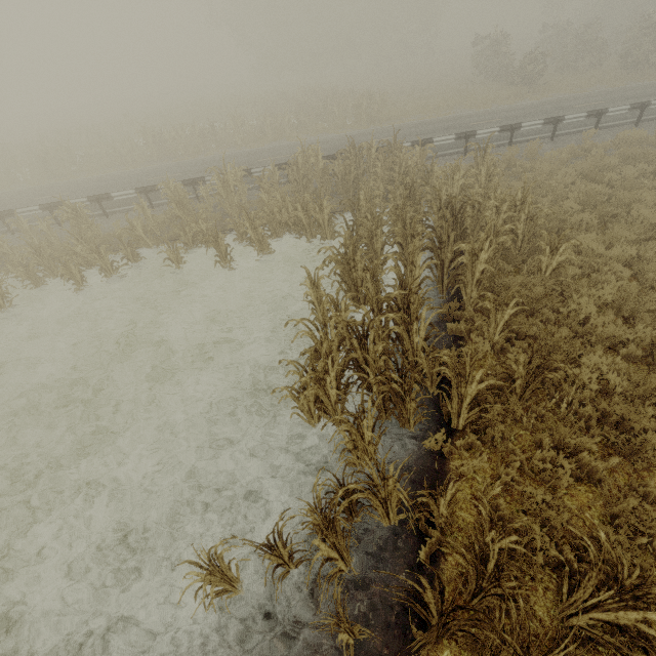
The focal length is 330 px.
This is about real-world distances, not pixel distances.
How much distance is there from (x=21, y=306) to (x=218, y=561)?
1216cm

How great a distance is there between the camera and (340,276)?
781 centimetres

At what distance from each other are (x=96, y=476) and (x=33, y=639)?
7.40ft

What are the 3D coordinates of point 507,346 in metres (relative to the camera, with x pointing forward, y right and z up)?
(6.11, 3.35, -0.35)

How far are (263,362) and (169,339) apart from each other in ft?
10.3

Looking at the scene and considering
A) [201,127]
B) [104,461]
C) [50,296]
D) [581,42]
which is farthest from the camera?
[581,42]

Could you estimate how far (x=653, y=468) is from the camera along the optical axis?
421 centimetres

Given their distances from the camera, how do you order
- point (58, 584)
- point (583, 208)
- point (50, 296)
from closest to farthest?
1. point (58, 584)
2. point (583, 208)
3. point (50, 296)

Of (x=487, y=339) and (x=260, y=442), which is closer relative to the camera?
(x=260, y=442)

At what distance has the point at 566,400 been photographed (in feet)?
17.2

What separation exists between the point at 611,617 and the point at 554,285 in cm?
576

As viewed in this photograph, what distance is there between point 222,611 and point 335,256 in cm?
602

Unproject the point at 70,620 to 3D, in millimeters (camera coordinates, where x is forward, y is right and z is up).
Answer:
(4371, -3435, -3900)

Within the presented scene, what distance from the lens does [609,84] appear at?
22516mm

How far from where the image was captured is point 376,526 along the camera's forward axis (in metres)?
4.46

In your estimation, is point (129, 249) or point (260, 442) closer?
point (260, 442)

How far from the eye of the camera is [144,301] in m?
10.4

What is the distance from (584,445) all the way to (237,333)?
729 cm

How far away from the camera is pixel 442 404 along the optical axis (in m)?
5.48

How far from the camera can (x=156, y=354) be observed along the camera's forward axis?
8445 mm

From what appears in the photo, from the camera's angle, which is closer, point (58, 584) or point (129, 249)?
point (58, 584)
